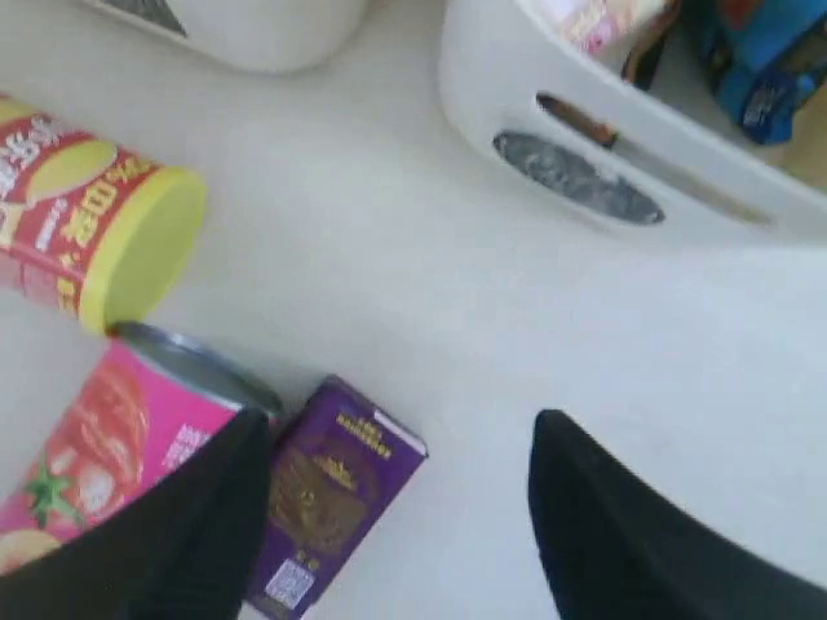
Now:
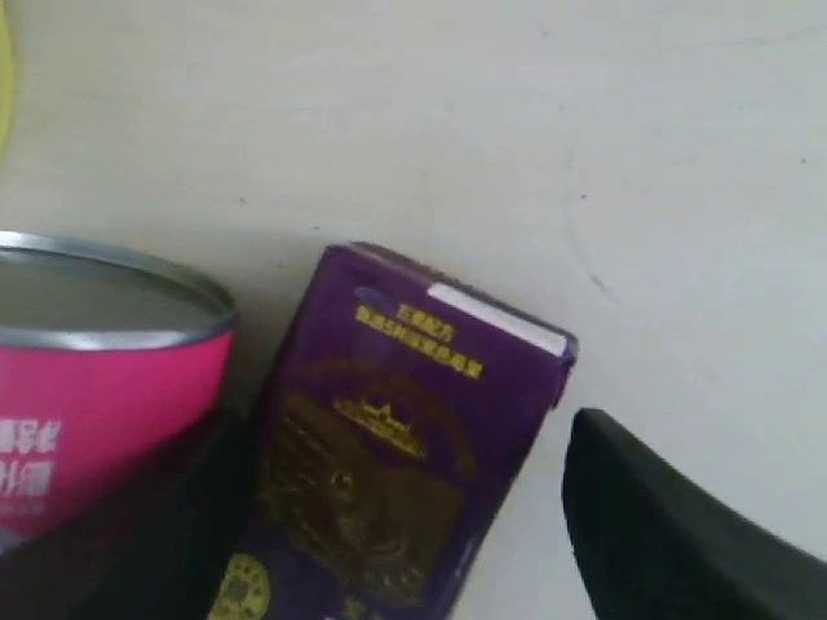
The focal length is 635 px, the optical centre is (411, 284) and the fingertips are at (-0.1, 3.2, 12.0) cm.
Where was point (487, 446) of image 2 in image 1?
[381, 490]
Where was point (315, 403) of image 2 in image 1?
[303, 455]
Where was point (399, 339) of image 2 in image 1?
[356, 434]
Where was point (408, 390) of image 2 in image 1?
[353, 457]
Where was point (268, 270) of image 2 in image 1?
[293, 382]
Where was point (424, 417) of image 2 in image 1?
[358, 471]
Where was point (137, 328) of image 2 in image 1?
[239, 401]
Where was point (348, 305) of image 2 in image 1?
[334, 413]
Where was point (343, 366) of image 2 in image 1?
[322, 440]
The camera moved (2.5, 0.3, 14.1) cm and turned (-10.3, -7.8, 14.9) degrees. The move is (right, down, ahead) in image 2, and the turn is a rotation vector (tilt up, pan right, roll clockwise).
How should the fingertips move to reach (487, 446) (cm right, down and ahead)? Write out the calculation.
Match in image 1: (381, 490)
Lens distortion: small
Corrected for the turn = (381, 490) rotated by (10.3, 7.8, -14.9) degrees = (504, 361)
Disparity in y = 361 - 446 = -85 px
Pixels from centre = 361 - 284 = 77 px
Depth = (focal length · move down - pixels from centre · move ahead) / disparity = (635 · 0.3 - 77 · 14.1) / (-85) = (190.5 - 1085.7) / (-85) = -895.2 / (-85) = 10.5 cm
Right of the camera = (x - centre x) · depth / focal length = (487 - 411) · 10.5 / 635 = 1.3 cm
Down from the camera = (y - centre y) · depth / focal length = (446 - 284) · 10.5 / 635 = 2.7 cm
Offset = (right, down, depth) - fingertips = (1.3, 2.7, 10.5) - (-0.1, 3.2, 12.0) = (1.4, -0.5, -1.5) cm
Is that point where the fingertips would close? maybe
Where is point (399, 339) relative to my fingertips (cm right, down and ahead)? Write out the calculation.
Match in image 1: (356, 434)
Lens distortion: small
Corrected for the turn = (356, 434) rotated by (10.3, 7.8, -14.9) degrees = (467, 316)
Disparity in x = 467 - 399 = 68 px
Pixels from centre = 467 - 411 = 56 px
Depth = (focal length · move right - pixels from centre · move ahead) / disparity = (635 · 2.5 - 56 · 14.1) / 68 = (1587.5 - 789.6) / 68 = 797.9 / 68 = 11.7 cm
Right of the camera = (x - centre x) · depth / focal length = (399 - 411) · 11.7 / 635 = -0.2 cm
Down from the camera = (y - centre y) · depth / focal length = (339 - 284) · 11.7 / 635 = 1.0 cm
Offset = (right, down, depth) - fingertips = (-0.2, 1.0, 11.7) - (-0.1, 3.2, 12.0) = (-0.1, -2.2, -0.3) cm
Is that point where the fingertips would close? no
